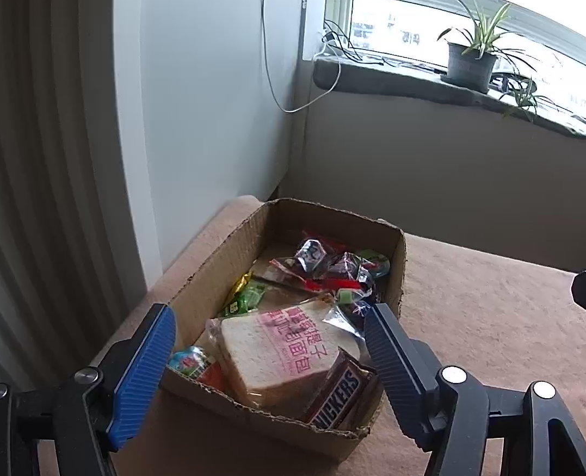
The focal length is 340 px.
[request] camera to pixel <135, 344> distance pls
[centimeters]
[reply] Roughly 8.6 centimeters.
[request] Compute the depth of the wrapped bread slice at <276, 354> in camera coordinates. [centimeters]
[reply] Roughly 24.2 centimeters.
[request] the open cardboard box at <397, 278> vs pixel <250, 382>, which is further away
[reply] The open cardboard box at <397, 278>.
[request] Please report how much more distance separates the camera from pixel <193, 156> than from pixel <391, 325>. [centimeters]
[reply] Roughly 29.5 centimeters.
[request] Quick one: depth of pixel <82, 278> in centimeters?
[reply] Roughly 37.3 centimeters.
[request] Judge whether pixel <398, 252> lies more than 20 centimeters away from the camera. Reply YES or NO.
[reply] YES.
